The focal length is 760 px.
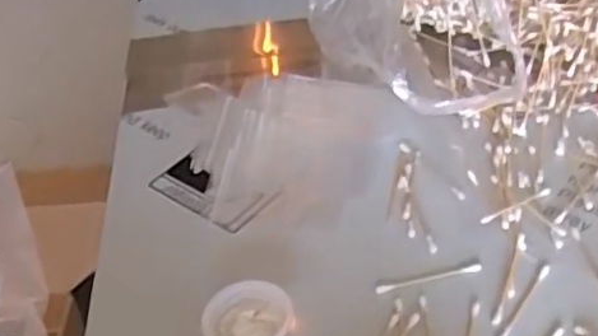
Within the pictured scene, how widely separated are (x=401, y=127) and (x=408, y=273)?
0.451 feet

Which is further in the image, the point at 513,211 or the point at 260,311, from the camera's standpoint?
the point at 513,211

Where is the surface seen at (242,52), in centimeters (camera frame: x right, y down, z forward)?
(-5.3, -11.0, 72.9)

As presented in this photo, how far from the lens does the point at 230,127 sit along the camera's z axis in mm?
622

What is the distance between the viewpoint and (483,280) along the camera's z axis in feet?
1.598

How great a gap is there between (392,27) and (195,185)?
19.7cm

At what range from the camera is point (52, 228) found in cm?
124.7

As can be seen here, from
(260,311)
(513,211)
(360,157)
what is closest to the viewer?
(260,311)

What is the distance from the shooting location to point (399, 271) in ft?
1.655

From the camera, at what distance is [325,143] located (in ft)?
1.964

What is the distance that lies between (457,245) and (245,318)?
0.154 metres

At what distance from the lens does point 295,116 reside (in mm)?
619

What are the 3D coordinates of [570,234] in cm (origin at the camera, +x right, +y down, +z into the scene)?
(18.8, 4.6, 50.9)

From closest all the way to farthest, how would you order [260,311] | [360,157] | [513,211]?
[260,311] → [513,211] → [360,157]

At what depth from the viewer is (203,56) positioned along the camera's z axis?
741 mm

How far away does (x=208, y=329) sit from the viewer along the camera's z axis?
46.1cm

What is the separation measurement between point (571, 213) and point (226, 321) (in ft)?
0.821

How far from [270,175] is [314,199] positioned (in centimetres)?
4.3

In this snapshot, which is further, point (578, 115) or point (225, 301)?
point (578, 115)

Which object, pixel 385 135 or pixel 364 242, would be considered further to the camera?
pixel 385 135

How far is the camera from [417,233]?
0.526 metres

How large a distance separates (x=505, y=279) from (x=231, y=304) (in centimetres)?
17.7

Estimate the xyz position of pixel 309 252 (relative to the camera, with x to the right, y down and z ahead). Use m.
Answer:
(0.007, 0.059, 0.529)
